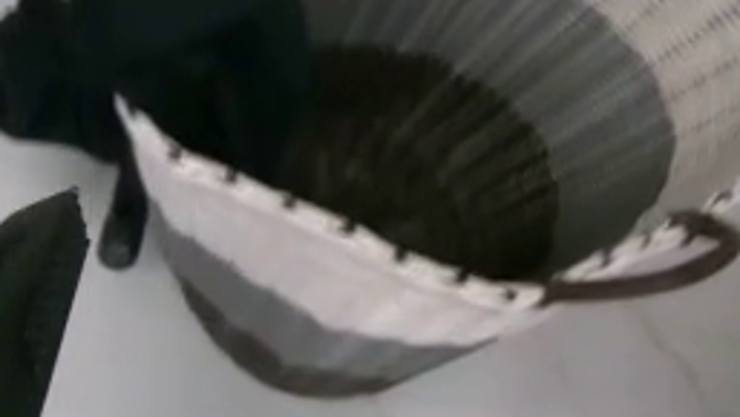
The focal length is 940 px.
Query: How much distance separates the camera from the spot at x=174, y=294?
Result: 90.0 centimeters
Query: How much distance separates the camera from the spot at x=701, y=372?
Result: 108.6 centimeters
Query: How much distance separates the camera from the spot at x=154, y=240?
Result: 91.4 centimeters
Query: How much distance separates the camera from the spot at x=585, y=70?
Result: 86.5 centimeters
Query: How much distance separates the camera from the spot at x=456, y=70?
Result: 92.1 centimeters
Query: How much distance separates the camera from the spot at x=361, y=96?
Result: 94.4 centimeters
